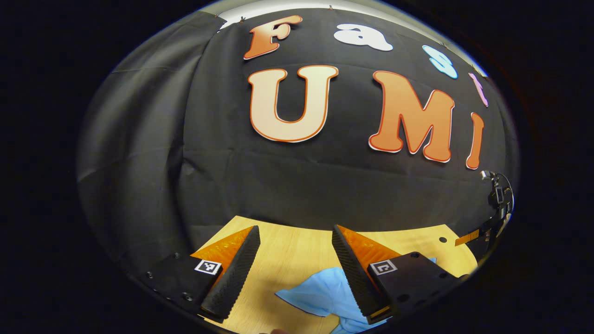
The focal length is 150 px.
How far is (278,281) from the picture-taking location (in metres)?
0.295

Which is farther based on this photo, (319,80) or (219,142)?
(219,142)

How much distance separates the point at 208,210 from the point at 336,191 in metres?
0.549

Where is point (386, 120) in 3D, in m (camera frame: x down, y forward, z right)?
(-0.176, 0.375, 0.282)

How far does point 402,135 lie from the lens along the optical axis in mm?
376

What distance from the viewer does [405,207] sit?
0.451 metres

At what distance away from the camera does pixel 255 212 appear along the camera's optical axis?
57.7 centimetres

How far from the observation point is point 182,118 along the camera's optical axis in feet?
1.441

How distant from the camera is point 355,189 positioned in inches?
18.63

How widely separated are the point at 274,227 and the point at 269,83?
0.617m

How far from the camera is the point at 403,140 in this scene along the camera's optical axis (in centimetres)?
37.9

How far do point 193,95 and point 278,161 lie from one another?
1.589ft

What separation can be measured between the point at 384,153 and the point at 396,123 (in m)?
0.121

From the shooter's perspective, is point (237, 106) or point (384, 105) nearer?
point (384, 105)

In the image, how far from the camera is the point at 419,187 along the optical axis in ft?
1.361

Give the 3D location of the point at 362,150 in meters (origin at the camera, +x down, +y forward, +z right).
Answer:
(-0.072, 0.430, 0.208)

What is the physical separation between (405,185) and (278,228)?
52.1 cm

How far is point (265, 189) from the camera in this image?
0.537 meters

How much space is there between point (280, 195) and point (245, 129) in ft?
0.997

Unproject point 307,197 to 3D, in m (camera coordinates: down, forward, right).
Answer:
(0.109, 0.515, 0.040)
